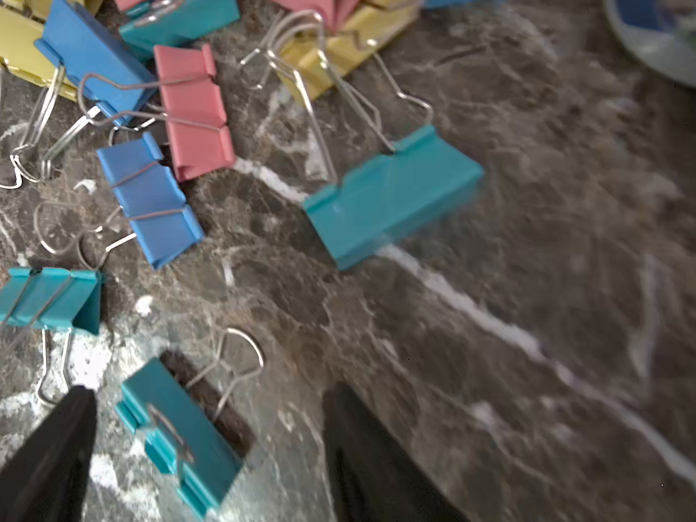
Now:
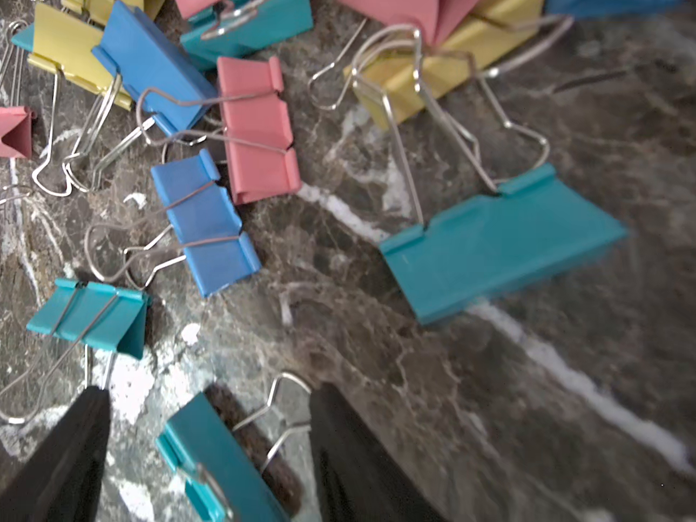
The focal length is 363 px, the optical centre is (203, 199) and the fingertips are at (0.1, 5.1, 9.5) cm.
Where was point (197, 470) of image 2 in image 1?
[155, 426]
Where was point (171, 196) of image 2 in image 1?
[117, 175]
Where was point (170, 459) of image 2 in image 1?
[129, 423]
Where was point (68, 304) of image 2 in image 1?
[23, 290]
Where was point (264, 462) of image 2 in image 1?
[216, 412]
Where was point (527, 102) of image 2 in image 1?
[414, 75]
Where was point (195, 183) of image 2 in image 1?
[140, 163]
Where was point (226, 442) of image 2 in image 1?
[181, 399]
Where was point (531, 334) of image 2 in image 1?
[426, 267]
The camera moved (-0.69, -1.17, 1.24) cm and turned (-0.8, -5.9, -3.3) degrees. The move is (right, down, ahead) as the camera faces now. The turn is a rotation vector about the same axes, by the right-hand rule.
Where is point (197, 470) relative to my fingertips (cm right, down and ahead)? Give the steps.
In image 1: (155, 426)
Lens distortion: small
Without the rotation = (155, 426) rotated by (0.8, 5.9, 3.3) degrees = (180, 415)
Disparity in y = 415 - 470 = -55 px
Pixels from centre = 415 - 199 = 216 px
Depth = (focal length · move down - pixels from centre · move ahead) / disparity = (363 · (-1.17) - 216 · 1.24) / (-55) = (-424.71 - 267.84) / (-55) = -692.55 / (-55) = 12.6 cm
Right of the camera ≈ -0.2 cm
Down from the camera ≈ 8.8 cm
Offset = (right, down, depth) - fingertips = (-0.2, 8.8, 12.6) - (0.1, 5.1, 9.5) = (-0.3, 3.7, 3.1) cm
Between the fingers? no
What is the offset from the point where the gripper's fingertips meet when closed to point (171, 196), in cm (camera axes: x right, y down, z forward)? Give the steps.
In image 1: (117, 175)
Lens distortion: small
Without the rotation = (117, 175) rotated by (0.8, 5.9, 3.3) degrees = (157, 167)
Disparity in y = 167 - 196 = -29 px
Pixels from centre = 167 - 199 = -32 px
Depth = (focal length · move down - pixels from centre · move ahead) / disparity = (363 · (-1.17) - (-32) · 1.24) / (-29) = (-424.71 - (-39.68)) / (-29) = -385.03 / (-29) = 13.3 cm
Right of the camera = (x - centre x) · depth / focal length = (171 - 203) · 13.3 / 363 = -1.2 cm
Down from the camera = (y - centre y) · depth / focal length = (196 - 199) · 13.3 / 363 = -0.1 cm
Offset = (right, down, depth) - fingertips = (-1.2, -0.1, 13.3) - (0.1, 5.1, 9.5) = (-1.3, -5.2, 3.8) cm
Between the fingers? no
